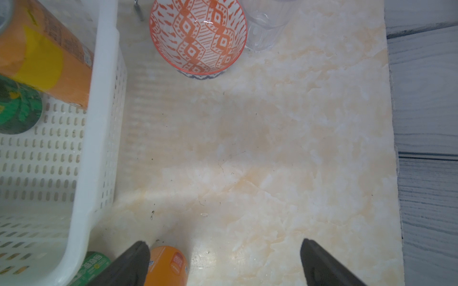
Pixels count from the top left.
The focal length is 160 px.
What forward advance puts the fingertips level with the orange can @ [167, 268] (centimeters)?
4.0 centimeters

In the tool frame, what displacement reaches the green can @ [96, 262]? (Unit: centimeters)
15.5 centimeters to the left / 10.8 centimeters down / 5.0 centimeters forward

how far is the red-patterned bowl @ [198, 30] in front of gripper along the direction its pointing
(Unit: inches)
8.6 inches

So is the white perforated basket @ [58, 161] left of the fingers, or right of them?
Left

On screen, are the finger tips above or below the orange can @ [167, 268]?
Above

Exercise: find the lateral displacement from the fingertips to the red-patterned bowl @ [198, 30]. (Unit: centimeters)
4.3 centimeters to the left

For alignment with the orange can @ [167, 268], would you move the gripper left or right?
Left

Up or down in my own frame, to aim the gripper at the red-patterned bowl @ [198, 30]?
Up

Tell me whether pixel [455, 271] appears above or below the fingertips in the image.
Below

